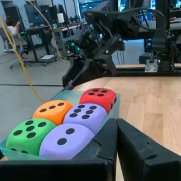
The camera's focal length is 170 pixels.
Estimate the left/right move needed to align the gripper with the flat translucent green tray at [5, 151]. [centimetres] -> left by 18.5 centimetres
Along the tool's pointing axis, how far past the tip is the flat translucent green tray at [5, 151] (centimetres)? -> 15.6 centimetres
